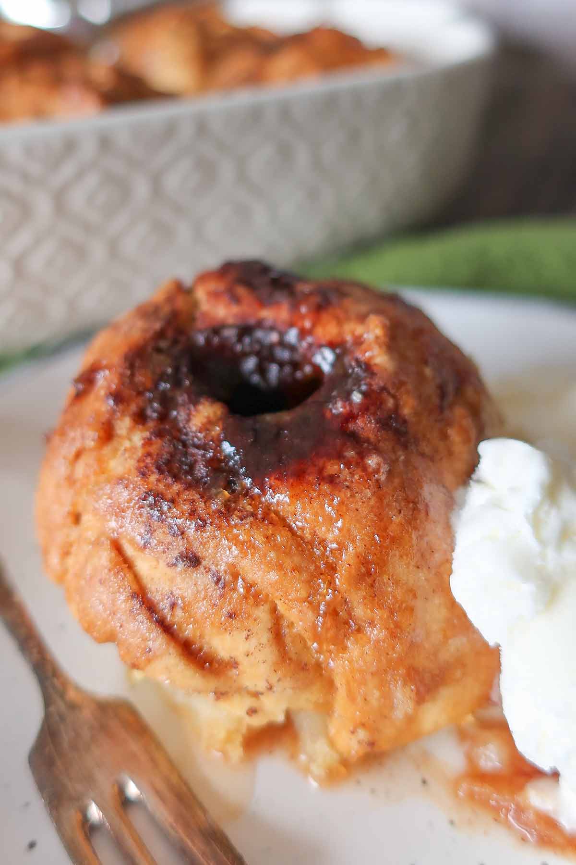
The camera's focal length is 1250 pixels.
the baked pastry crust @ column 275, row 503 measured width (m): 0.086
depth at the hole in center of dumpling (m): 0.232
the hole in center of dumpling maximum length (m): 0.024
